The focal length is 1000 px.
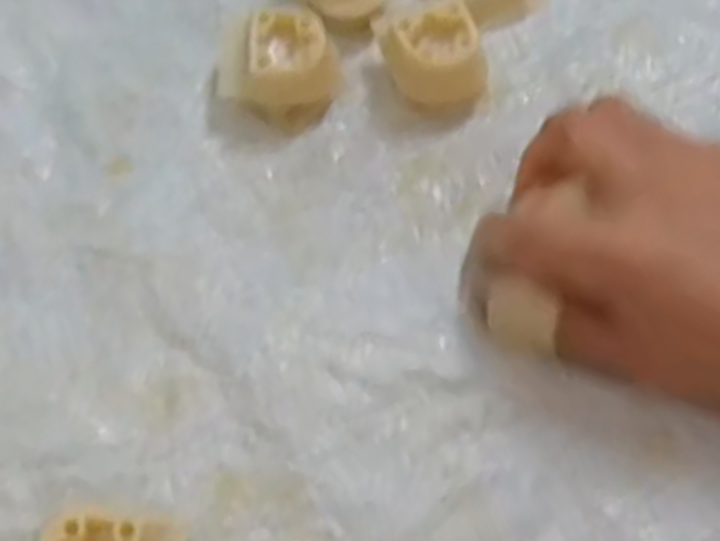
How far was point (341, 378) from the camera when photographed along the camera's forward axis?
13.50 inches

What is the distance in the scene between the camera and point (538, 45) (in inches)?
16.50

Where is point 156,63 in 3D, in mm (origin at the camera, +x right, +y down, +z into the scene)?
(-85, -87, 409)

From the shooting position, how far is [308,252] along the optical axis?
0.369m

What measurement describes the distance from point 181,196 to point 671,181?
0.585ft

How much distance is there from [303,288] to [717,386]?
14.3 centimetres

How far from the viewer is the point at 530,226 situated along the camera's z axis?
12.92 inches

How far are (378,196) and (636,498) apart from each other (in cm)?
14.1

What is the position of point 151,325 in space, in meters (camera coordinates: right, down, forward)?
(-0.073, 0.019, 0.356)

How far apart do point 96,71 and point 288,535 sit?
204 mm

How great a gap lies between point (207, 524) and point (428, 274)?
4.46 inches

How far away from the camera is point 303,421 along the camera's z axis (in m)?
0.336

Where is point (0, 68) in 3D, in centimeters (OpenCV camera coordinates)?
(-14.6, -8.3, 40.1)

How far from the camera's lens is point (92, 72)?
1.330 ft

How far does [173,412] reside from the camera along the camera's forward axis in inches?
13.48

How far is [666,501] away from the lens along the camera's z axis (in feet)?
1.071

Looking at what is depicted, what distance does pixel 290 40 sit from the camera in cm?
38.6
